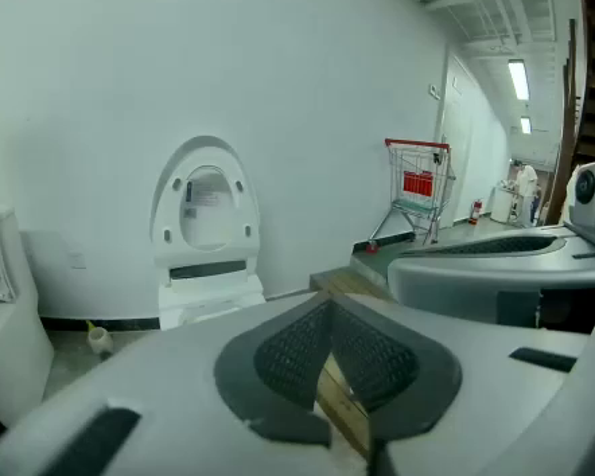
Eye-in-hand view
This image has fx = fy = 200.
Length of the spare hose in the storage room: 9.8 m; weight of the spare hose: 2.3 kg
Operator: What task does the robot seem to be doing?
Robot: It may be getting ready to clean the toilet or move its seat, though the photo doesn't make the task certain.
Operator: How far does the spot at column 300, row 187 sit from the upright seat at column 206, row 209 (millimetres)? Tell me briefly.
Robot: Looks like 500 mm.
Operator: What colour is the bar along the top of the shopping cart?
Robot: Red.
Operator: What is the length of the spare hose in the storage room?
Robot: The spare hose in the storage room is 9.8 m long.
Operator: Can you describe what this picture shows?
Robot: A wide-angle view over a robot's gripper shows a white toilet with its lid and seat raised against a pale wall, with a shopping cart and a corridor off to the right.
